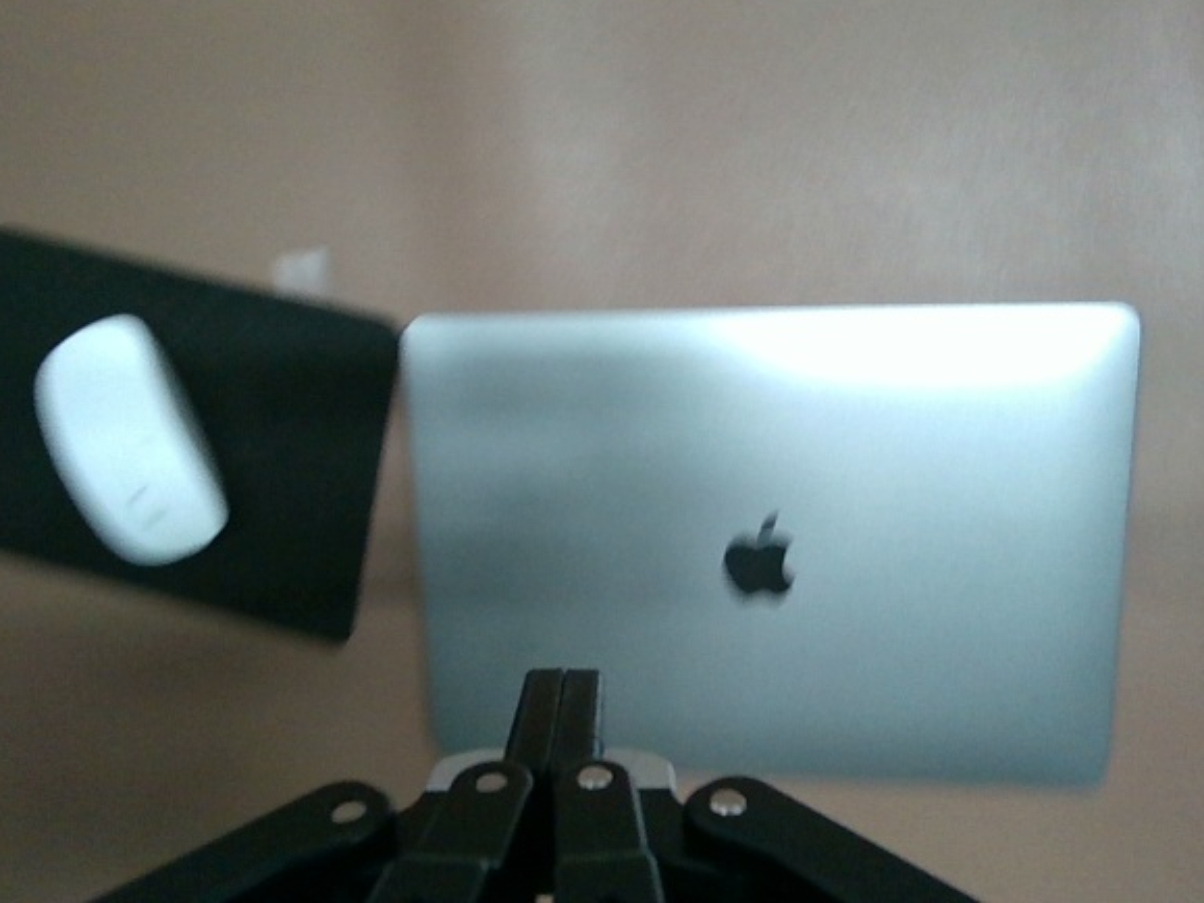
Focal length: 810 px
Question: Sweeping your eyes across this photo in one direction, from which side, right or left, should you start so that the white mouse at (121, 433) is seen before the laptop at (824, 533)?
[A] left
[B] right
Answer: A

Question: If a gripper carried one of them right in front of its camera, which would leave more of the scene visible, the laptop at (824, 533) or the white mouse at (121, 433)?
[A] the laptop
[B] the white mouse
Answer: B

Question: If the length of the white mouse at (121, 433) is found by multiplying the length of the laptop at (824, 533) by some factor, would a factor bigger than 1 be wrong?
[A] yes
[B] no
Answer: A

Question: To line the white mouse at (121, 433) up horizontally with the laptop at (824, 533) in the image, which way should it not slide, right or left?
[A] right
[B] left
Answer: B

